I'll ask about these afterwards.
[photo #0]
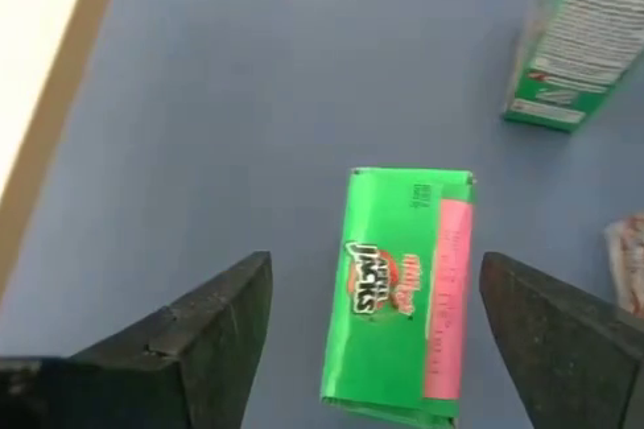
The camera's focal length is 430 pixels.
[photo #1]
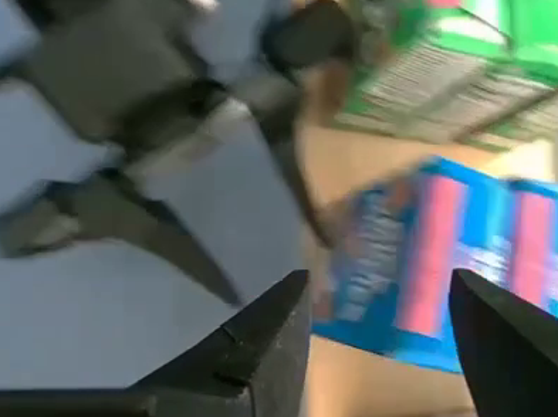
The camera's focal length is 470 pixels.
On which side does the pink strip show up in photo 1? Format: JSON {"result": "right"}
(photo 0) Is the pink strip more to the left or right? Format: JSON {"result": "right"}
